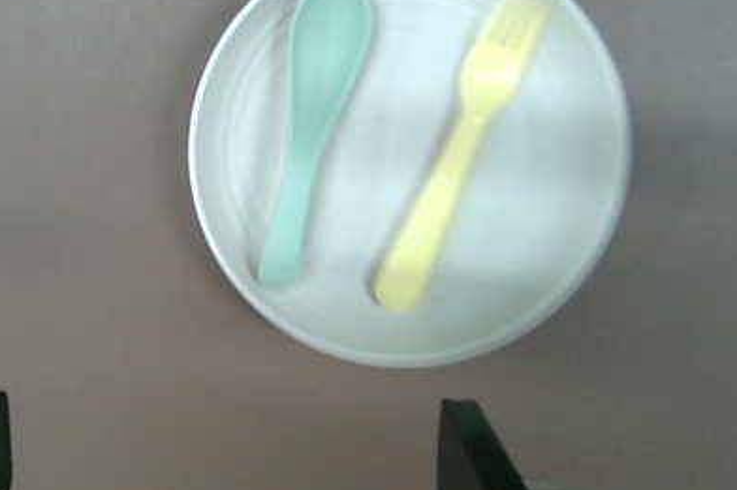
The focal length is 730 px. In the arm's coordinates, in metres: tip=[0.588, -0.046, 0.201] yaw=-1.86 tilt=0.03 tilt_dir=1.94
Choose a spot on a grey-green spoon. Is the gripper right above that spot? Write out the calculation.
Grey-green spoon: pixel (333, 14)
Where the gripper would land: (258, 252)
Offset right in the image ≈ 0.037 m
Offset up in the image ≈ 0.111 m
Image right, in the arm's axes = (cos(yaw), sin(yaw)) = (cos(-1.86), sin(-1.86)) = (-0.285, -0.958)
Image up, in the arm's axes = (-sin(yaw), cos(yaw)) = (0.958, -0.285)
Move = offset right × image right + offset up × image up = 0.037 × (-0.285, -0.958) + 0.111 × (0.958, -0.285) = (0.096, -0.067) m
Target = tip + move = (0.588, -0.046) + (0.096, -0.067) = (0.684, -0.113) m
Distance to move = √(0.096² + (-0.067)²) = 0.117 m
Lined up (within 0.02 m)? 0.117 ≥ 0.02, so no
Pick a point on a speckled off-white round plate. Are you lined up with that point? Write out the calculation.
Speckled off-white round plate: pixel (542, 198)
Where the gripper would land: (258, 252)
Offset right in the image ≈ 0.139 m
Offset up in the image ≈ 0.023 m
Image right, in the arm's axes = (cos(yaw), sin(yaw)) = (cos(-1.86), sin(-1.86)) = (-0.285, -0.958)
Image up, in the arm's axes = (-sin(yaw), cos(yaw)) = (0.958, -0.285)
Move = offset right × image right + offset up × image up = 0.139 × (-0.285, -0.958) + 0.023 × (0.958, -0.285) = (-0.018, -0.140) m
Target = tip + move = (0.588, -0.046) + (-0.018, -0.140) = (0.570, -0.186) m
Distance to move = √((-0.018)² + (-0.140)²) = 0.141 m
Lined up (within 0.02 m)? 0.141 ≥ 0.02, so no
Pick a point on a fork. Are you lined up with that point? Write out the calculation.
Fork: pixel (493, 70)
Where the gripper would land: (258, 252)
Offset right in the image ≈ 0.113 m
Offset up in the image ≈ 0.085 m
Image right, in the arm's axes = (cos(yaw), sin(yaw)) = (cos(-1.86), sin(-1.86)) = (-0.285, -0.958)
Image up, in the arm's axes = (-sin(yaw), cos(yaw)) = (0.958, -0.285)
Move = offset right × image right + offset up × image up = 0.113 × (-0.285, -0.958) + 0.085 × (0.958, -0.285) = (0.049, -0.132) m
Target = tip + move = (0.588, -0.046) + (0.049, -0.132) = (0.637, -0.178) m
Distance to move = √(0.049² + (-0.132)²) = 0.141 m
Lined up (within 0.02 m)? 0.141 ≥ 0.02, so no
